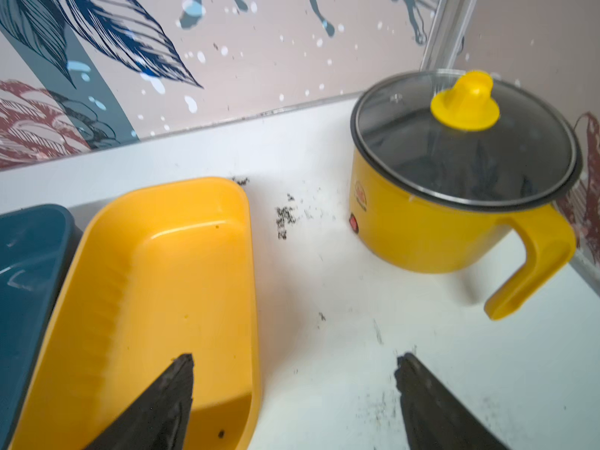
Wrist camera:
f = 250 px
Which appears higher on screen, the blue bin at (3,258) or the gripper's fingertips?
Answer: The blue bin at (3,258) is higher in the shot.
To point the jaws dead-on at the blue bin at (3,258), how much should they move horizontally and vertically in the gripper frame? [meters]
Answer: The alignment correction needed for the blue bin at (3,258) in gripper coordinates is 0.341m to the left and 0.078m down.
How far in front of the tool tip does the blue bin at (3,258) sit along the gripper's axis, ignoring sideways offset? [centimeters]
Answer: Counting only the direction the gripper points, the blue bin at (3,258) is ahead of the jaw tips by 17.9cm.
